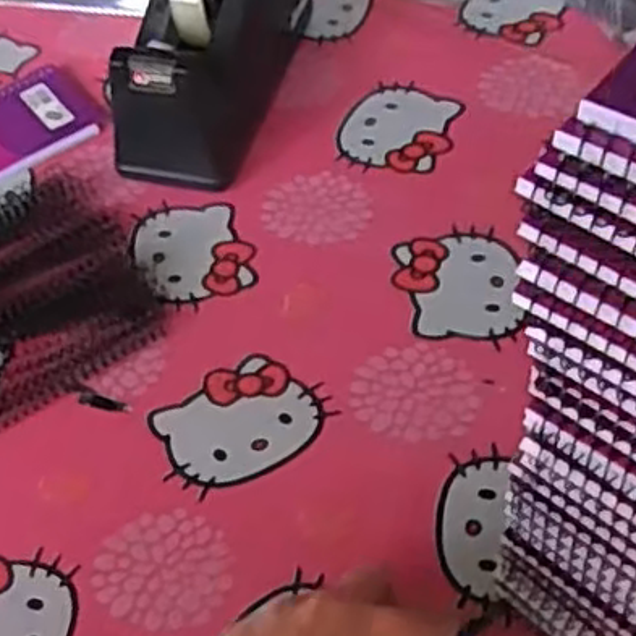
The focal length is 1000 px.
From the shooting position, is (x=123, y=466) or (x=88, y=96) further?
(x=88, y=96)

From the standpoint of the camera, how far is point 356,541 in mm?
479

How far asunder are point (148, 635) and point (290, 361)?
0.171 m

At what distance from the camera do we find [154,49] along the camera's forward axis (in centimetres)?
59.1

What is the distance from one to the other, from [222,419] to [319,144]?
0.742 feet

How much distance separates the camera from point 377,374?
544 mm

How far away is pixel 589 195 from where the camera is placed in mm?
254

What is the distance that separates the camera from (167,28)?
64.2cm

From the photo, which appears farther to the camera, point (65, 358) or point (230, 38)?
point (230, 38)

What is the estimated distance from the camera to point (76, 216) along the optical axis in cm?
63.2

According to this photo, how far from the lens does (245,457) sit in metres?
0.514

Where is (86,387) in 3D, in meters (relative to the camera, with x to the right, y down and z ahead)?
(-0.129, 0.039, 0.547)

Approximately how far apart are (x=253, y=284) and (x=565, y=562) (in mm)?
271

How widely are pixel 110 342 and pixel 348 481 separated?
16.2 centimetres

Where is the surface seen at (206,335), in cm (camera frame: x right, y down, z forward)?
(-6.4, 1.0, 56.8)

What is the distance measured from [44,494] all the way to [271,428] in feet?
0.402

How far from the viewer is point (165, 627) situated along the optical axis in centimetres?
45.4

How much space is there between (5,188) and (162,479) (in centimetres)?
25.9

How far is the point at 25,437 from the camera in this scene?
1.736 ft

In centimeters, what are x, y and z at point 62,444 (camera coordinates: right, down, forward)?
(-13.7, 6.8, 52.5)

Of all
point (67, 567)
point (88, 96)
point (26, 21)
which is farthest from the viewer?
point (26, 21)

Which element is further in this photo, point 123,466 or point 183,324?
point 183,324

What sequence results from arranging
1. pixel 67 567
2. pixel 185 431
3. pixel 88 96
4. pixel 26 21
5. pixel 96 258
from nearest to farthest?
pixel 67 567
pixel 185 431
pixel 96 258
pixel 88 96
pixel 26 21
